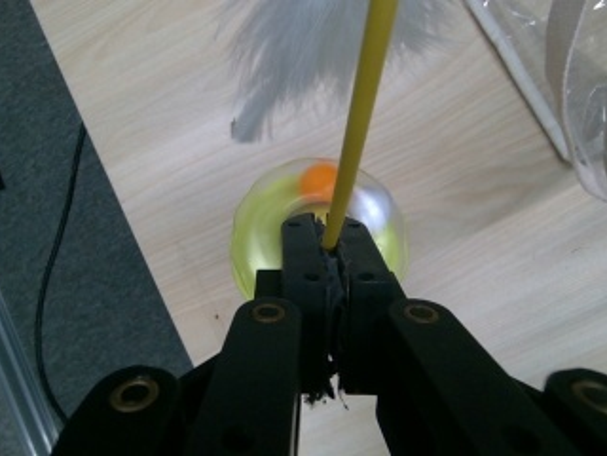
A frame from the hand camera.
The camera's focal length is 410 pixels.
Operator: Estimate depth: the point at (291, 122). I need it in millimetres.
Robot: 331 mm
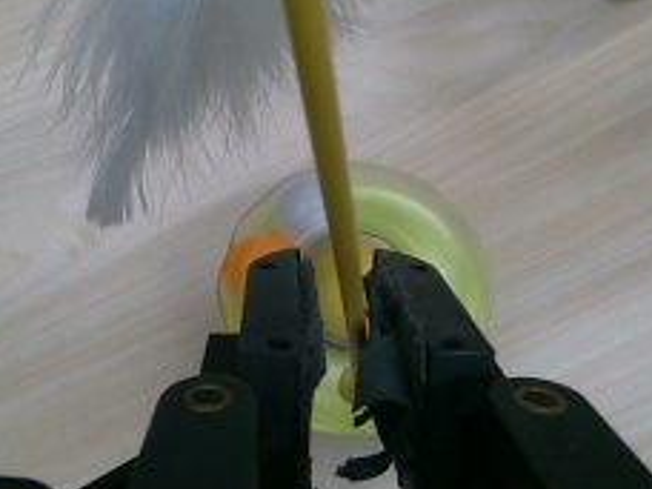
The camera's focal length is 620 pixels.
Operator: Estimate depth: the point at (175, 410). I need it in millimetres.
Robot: 68 mm
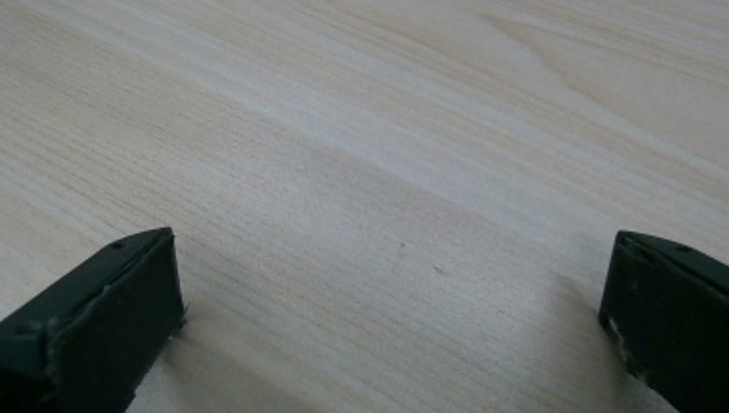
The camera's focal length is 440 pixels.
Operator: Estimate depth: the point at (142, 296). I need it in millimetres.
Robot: 69 mm
